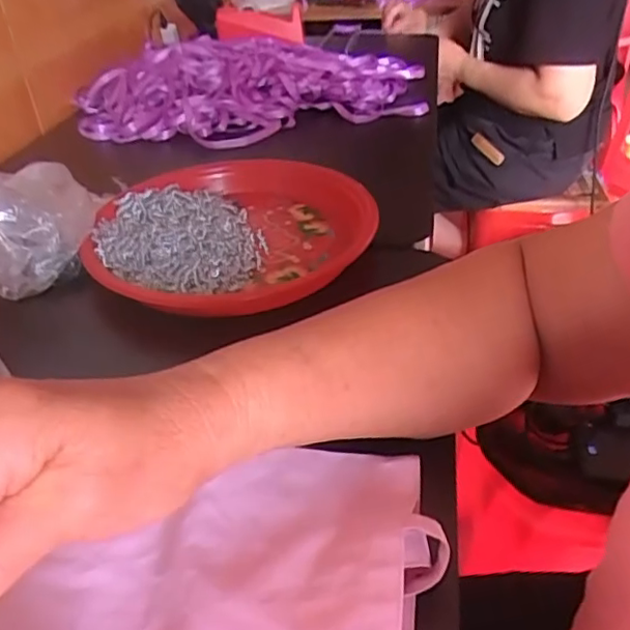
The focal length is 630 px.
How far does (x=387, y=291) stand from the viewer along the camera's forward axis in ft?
1.114

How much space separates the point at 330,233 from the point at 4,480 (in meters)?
0.386

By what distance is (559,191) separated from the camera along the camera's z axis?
4.104 feet

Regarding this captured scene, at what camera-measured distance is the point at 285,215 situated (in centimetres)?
58.2

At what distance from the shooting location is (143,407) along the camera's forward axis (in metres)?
0.217

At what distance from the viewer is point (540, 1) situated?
101.0 cm

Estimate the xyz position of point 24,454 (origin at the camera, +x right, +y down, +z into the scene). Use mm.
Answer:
(-86, 41, 187)

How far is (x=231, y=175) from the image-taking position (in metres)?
0.616

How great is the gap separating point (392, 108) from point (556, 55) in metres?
0.388

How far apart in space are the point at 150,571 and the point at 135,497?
0.102 meters

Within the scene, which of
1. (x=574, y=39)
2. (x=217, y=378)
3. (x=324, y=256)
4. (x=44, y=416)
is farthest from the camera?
(x=574, y=39)

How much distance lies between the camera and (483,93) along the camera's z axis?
1.165 m

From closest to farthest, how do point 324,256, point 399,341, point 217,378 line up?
point 217,378
point 399,341
point 324,256

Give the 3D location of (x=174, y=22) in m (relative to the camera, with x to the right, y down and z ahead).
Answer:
(-0.240, -0.501, 1.083)

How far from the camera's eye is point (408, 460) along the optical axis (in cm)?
32.9

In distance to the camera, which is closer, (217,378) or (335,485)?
(217,378)

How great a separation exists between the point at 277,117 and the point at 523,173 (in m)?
0.598

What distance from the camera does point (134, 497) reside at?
0.206 meters

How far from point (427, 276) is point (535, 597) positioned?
23.8cm

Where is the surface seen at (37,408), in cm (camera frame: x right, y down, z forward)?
(-8.3, 2.8, 19.0)

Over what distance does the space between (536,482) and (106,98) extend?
0.715 metres

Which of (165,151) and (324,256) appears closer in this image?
(324,256)
